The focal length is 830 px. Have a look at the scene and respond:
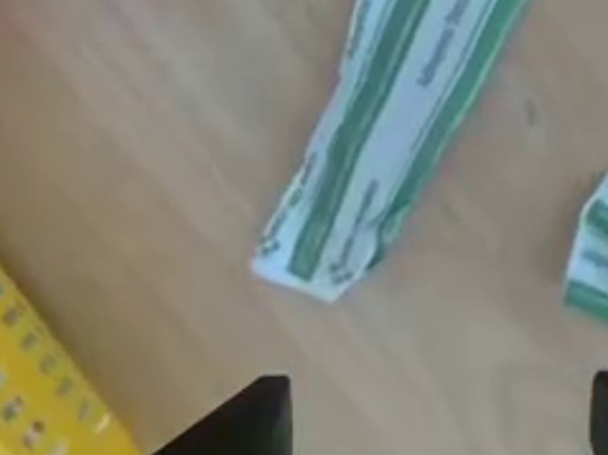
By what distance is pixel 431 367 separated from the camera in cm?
20.0

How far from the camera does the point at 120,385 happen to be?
0.21m

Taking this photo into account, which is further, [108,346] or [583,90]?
[108,346]

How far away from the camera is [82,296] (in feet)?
0.68

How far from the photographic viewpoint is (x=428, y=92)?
0.18m

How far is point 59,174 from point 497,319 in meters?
0.11

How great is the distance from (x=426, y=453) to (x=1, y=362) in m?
0.10

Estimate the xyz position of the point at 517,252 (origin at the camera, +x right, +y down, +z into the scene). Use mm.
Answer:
(50, 6, 190)

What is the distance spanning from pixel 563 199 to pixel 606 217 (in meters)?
0.01

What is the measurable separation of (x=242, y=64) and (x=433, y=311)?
73 mm

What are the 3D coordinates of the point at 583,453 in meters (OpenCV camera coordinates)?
(0.071, 0.057, 0.201)

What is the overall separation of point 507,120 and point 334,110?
0.04m

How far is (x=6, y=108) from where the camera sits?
197 millimetres

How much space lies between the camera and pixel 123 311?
207 millimetres

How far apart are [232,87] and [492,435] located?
106 millimetres

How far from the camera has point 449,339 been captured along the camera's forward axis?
198 mm

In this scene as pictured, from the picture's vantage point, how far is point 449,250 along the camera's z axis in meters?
0.19

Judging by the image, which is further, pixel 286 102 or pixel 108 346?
pixel 108 346

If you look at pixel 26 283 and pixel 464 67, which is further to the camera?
pixel 26 283

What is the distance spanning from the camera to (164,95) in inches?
7.53

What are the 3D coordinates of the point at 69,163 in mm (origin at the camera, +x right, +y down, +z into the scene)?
(-55, -15, 199)
